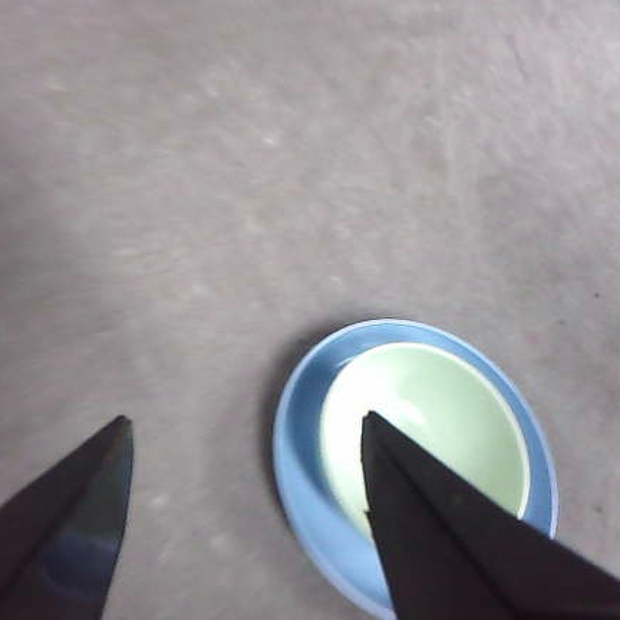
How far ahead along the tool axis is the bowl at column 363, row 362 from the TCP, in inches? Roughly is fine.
11
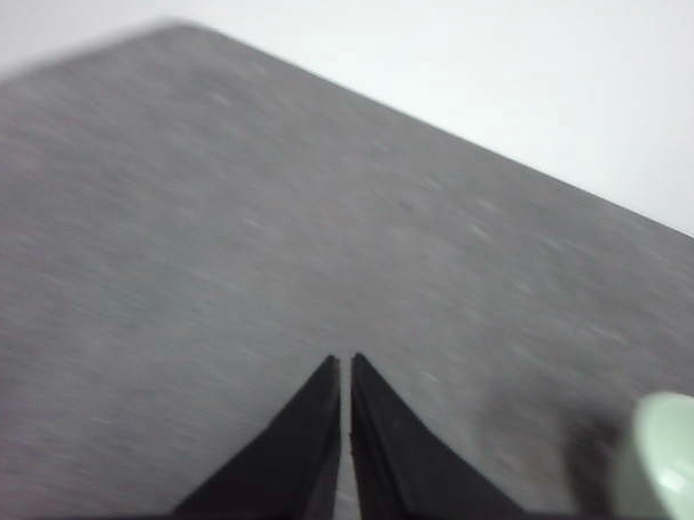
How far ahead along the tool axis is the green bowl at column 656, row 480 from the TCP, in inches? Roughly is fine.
3
